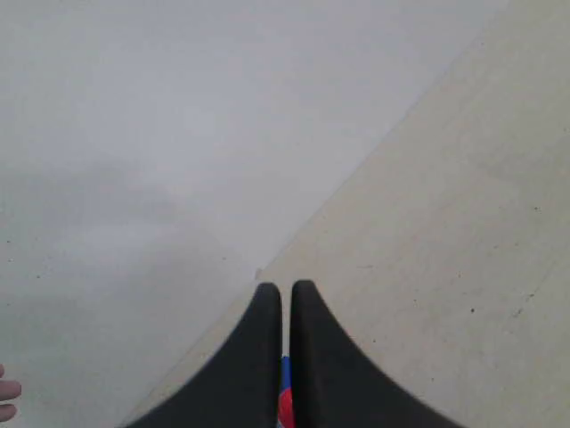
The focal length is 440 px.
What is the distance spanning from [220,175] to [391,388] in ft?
2.019

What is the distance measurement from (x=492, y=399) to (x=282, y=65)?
1.562 ft

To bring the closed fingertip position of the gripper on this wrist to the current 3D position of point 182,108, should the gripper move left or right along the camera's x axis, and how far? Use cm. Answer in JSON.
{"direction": "left", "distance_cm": 14.4}

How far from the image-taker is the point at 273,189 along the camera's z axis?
2.261ft

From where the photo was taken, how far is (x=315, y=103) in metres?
0.646

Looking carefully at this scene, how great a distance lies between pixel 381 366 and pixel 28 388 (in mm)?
687

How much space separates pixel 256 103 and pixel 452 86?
277mm

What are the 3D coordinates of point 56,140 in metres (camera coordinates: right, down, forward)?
(-0.318, -0.076, 0.622)

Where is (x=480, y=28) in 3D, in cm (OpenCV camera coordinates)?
(28.1, -23.7, 63.1)

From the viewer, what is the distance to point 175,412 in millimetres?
64

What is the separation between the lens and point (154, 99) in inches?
24.29

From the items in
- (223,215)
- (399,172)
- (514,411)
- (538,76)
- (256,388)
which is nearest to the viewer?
(256,388)

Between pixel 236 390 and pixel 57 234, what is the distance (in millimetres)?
695

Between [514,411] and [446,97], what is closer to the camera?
[514,411]

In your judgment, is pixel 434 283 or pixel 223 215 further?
pixel 223 215

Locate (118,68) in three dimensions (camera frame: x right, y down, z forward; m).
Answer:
(-0.223, -0.170, 0.595)

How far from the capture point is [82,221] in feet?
2.207

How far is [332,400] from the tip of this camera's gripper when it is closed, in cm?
5.5

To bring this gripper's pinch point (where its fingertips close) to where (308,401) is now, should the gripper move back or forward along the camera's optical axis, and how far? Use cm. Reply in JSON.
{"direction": "back", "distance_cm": 5.3}

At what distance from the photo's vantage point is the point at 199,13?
22.90 inches

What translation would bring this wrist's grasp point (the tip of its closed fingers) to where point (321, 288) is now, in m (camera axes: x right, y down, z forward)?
(0.050, 0.088, 0.442)

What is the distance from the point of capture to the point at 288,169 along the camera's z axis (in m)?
0.680

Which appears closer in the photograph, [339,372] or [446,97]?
[339,372]

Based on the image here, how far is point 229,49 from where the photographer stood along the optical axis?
60.4 centimetres

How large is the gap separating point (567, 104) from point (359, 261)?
266 mm

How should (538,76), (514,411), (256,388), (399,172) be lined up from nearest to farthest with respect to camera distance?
(256,388), (514,411), (538,76), (399,172)

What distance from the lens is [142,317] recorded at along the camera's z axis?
751 mm
